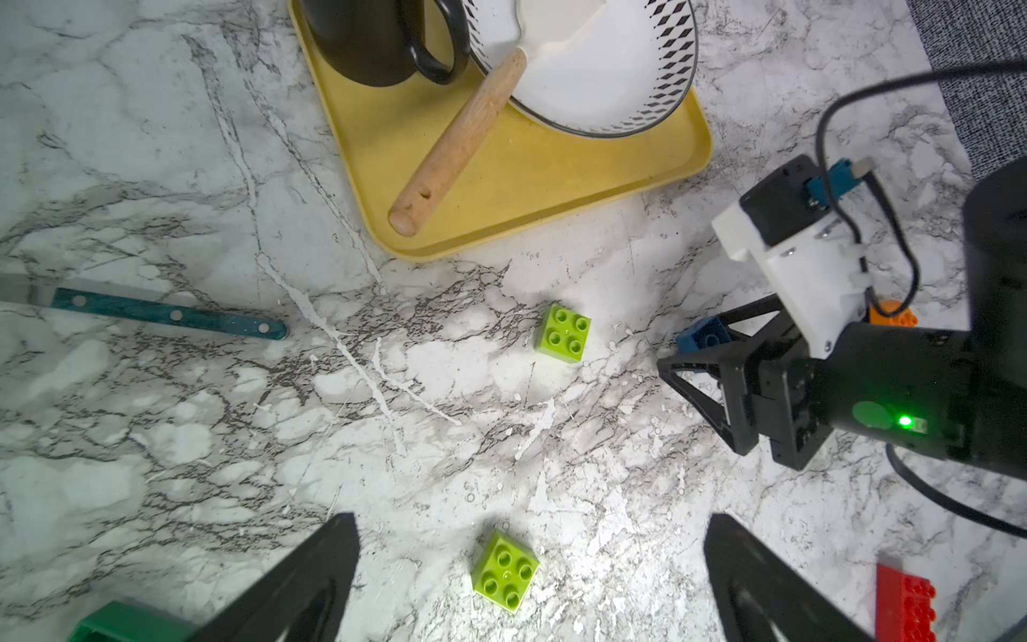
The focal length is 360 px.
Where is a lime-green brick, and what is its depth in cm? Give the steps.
Position in the image: (505, 570)
Opposite edges: (480, 558), (529, 584)
Apparent size = √((529 - 480)² + (584 - 558)²) = 55 px
Physical size ≈ 3.3 cm
Distance from the camera = focal length × physical size / apparent size = 360 × 3.3 / 55 = 21.6 cm
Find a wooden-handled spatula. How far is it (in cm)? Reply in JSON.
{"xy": [456, 145], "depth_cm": 17.0}
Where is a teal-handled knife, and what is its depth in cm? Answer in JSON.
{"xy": [167, 317], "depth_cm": 20.7}
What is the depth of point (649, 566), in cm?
26.1
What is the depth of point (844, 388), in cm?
17.3
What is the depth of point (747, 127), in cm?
34.6
